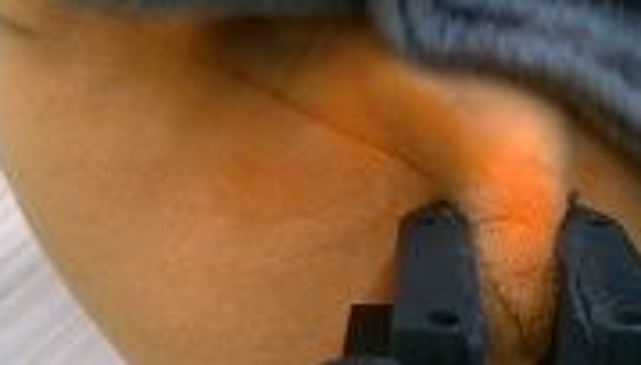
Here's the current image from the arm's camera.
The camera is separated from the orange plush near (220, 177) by 114 mm.
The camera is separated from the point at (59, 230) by 112 mm.
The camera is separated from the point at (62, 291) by 207 mm.
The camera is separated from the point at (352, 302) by 101 mm.
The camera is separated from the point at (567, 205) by 95 mm.
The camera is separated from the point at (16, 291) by 207 mm.
